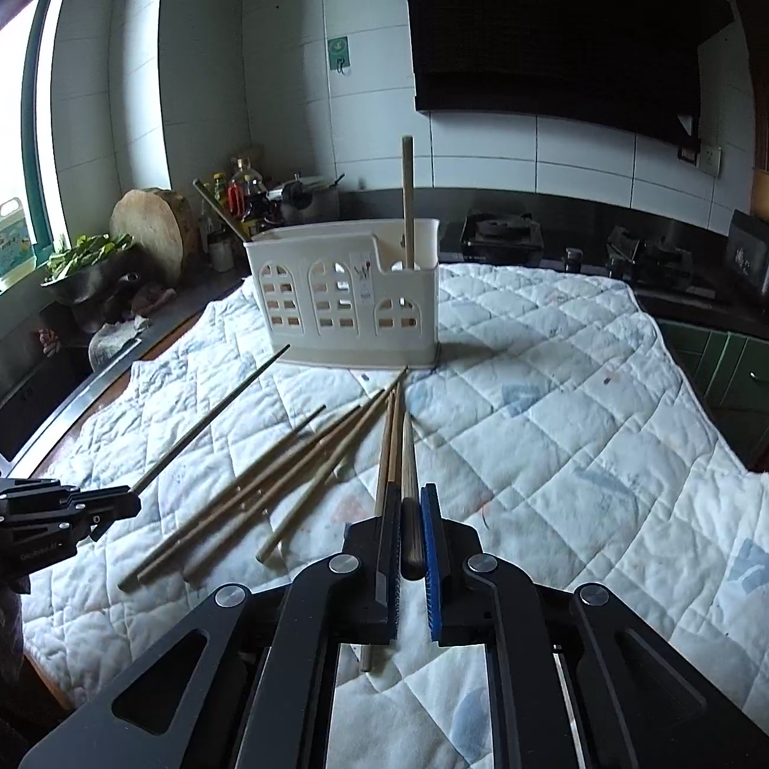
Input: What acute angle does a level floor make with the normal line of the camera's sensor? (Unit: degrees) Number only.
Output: 36
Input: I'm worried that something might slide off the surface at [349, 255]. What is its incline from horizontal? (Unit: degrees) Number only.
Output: 87
